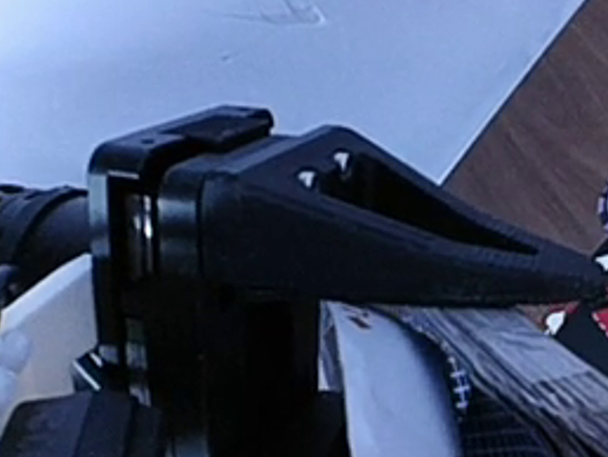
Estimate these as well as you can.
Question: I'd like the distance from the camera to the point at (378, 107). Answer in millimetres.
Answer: approx. 637 millimetres

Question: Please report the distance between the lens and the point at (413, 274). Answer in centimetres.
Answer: approx. 14.8 centimetres

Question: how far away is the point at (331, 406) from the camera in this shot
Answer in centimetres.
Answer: approx. 20.6 centimetres

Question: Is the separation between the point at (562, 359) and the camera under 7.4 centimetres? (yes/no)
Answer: no

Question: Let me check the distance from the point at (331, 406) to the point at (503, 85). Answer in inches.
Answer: approx. 17.3 inches

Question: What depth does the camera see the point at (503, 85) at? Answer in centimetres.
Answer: approx. 59.2 centimetres

